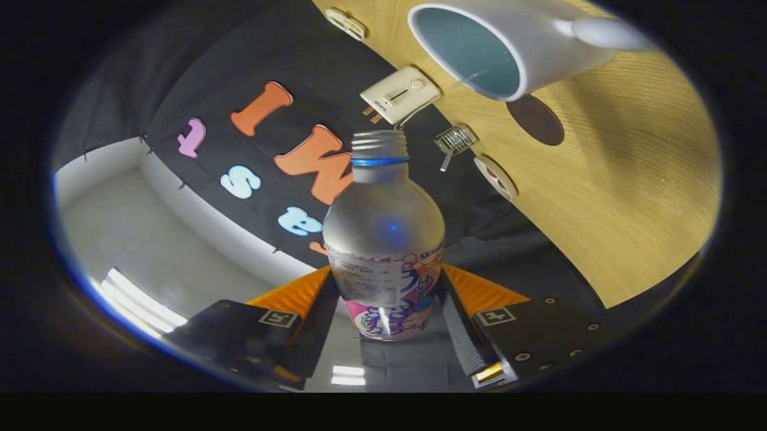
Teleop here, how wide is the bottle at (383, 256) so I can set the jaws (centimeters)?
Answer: Approximately 6 cm.
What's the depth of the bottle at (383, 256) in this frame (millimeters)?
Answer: Approximately 94 mm.
